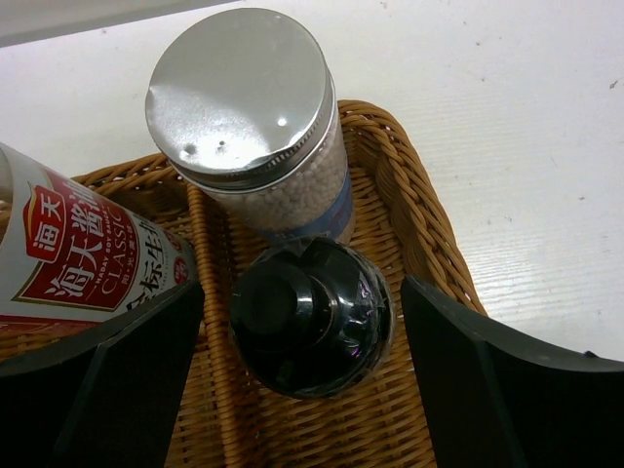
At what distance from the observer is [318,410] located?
8.81 inches

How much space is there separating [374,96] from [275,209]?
18.9cm

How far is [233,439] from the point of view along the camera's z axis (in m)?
0.18

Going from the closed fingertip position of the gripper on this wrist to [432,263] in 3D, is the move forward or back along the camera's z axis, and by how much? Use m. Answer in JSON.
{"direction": "forward", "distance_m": 0.042}

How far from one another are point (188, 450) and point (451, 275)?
18.6 cm

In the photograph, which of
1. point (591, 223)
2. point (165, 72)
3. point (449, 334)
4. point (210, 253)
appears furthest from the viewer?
point (591, 223)

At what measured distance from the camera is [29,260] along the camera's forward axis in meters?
0.12

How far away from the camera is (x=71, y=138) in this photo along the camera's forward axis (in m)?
0.32

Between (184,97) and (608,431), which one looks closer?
(608,431)

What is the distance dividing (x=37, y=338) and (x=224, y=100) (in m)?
0.25

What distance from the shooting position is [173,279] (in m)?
0.20

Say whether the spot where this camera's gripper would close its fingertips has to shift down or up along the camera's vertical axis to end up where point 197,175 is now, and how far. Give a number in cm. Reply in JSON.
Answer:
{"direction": "up", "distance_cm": 3.7}

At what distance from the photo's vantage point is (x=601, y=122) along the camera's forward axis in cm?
25.8

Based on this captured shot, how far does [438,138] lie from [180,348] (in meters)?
0.22

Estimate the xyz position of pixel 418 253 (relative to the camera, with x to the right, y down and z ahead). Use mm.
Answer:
(56, 8, 205)

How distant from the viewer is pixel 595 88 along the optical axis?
265mm

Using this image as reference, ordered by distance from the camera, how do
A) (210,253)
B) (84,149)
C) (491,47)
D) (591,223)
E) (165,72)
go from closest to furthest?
1. (165,72)
2. (210,253)
3. (591,223)
4. (491,47)
5. (84,149)

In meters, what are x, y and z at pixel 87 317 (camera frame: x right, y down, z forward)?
(-0.091, 0.032, 0.153)

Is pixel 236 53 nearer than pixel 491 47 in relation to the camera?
Yes

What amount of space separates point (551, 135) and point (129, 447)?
0.29m

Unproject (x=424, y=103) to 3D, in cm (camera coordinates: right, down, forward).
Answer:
(8.1, -9.8, 28.0)

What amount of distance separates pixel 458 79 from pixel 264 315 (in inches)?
10.08

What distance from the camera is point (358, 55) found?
0.984 ft

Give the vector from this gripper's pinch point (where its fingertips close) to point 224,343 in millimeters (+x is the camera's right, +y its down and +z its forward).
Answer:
(-40, 34, 44)

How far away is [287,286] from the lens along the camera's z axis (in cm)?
10.4

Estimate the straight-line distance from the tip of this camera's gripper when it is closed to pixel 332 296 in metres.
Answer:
0.04

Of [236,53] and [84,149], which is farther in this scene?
[84,149]
